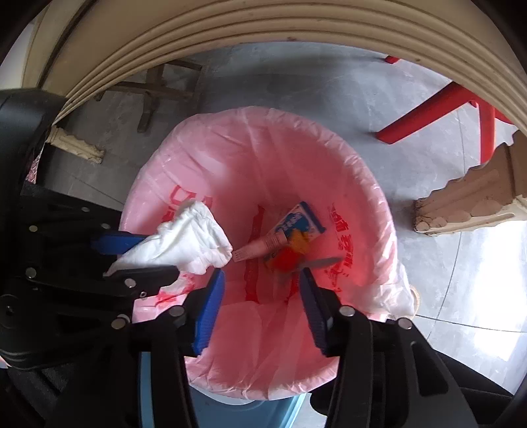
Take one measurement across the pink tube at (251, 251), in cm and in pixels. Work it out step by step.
Real size ≈ 10.1 cm
Opposite edges: (233, 261), (284, 235)
Size in pixels = sqrt((284 - 233)^2 + (261 - 235)^2) = 57 px
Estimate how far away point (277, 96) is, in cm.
45.5
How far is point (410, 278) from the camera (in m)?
0.32
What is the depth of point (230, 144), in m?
0.19
